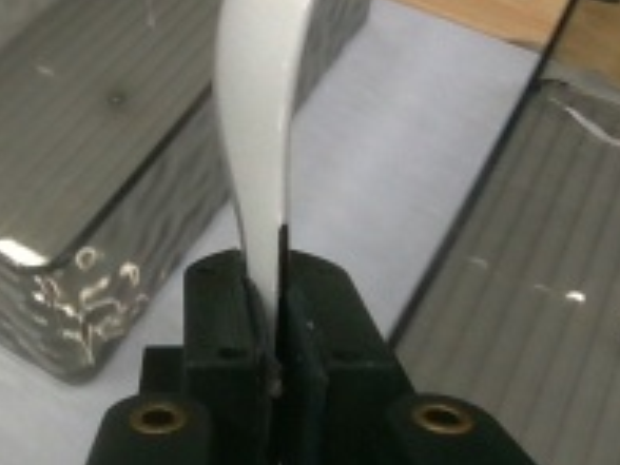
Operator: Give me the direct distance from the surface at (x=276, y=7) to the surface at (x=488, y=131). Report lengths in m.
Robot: About 0.256 meters.
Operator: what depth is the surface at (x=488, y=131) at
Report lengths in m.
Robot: About 0.335 meters.
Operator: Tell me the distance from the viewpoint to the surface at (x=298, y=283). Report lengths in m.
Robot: About 0.098 meters.
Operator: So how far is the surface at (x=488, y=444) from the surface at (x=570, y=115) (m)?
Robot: About 0.304 meters.
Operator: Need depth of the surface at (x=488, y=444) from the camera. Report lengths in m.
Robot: About 0.068 meters.
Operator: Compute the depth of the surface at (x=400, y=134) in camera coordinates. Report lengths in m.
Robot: About 0.328 meters.
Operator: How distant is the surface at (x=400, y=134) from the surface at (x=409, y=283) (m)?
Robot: About 0.081 meters.
